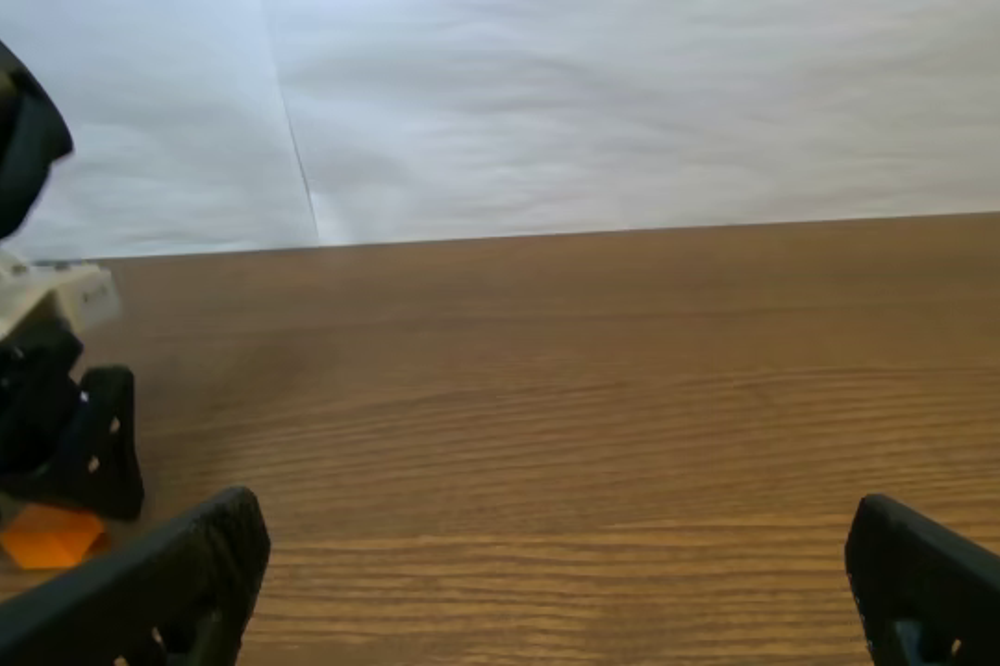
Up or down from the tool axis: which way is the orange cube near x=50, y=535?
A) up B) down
B)
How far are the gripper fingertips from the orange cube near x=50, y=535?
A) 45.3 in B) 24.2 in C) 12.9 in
C)
